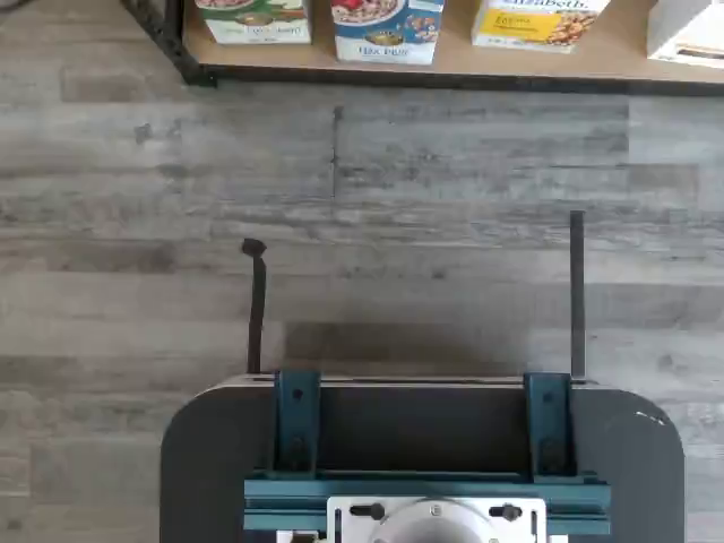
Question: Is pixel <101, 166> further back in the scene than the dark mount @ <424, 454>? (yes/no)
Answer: Yes.

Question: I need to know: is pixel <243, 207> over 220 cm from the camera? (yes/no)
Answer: No.

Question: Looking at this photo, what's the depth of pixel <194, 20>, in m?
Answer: Approximately 0.916 m.

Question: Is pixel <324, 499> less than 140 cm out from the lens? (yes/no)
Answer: Yes.

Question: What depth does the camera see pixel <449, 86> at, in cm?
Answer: Approximately 97.3 cm.

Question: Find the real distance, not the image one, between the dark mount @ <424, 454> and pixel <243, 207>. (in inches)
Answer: Approximately 19.3 in.

